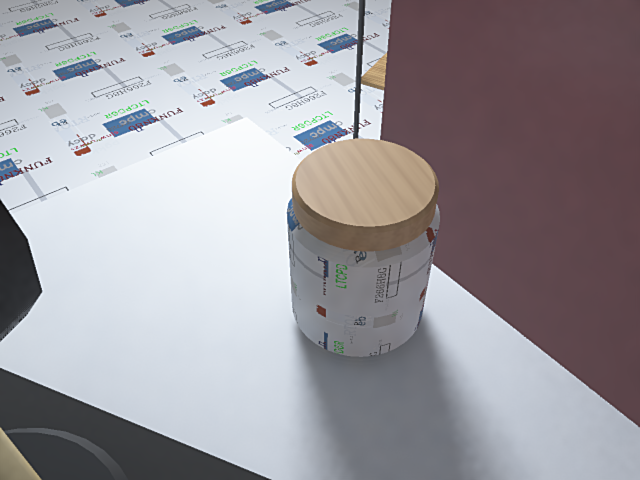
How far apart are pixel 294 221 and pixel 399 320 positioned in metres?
0.073

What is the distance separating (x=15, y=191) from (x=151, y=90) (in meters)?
0.514

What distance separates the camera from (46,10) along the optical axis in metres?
2.128

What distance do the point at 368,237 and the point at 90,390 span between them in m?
0.165

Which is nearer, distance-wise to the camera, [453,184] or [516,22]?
[516,22]

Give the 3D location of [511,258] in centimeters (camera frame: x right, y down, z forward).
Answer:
(17.7, 1.7, 54.6)

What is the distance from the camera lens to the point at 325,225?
25.1cm

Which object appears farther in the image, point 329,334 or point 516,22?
point 516,22

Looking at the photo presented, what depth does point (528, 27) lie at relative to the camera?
1.394 ft

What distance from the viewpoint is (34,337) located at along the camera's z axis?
32.2cm

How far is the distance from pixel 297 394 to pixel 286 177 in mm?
174

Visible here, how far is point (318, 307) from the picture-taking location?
0.946 ft

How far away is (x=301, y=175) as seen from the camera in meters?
0.272

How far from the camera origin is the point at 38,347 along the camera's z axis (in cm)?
31.8

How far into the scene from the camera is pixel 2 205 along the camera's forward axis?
11.9 centimetres

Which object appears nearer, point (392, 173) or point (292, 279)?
point (392, 173)

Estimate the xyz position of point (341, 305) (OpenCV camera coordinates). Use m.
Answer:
(0.010, 0.031, 0.279)
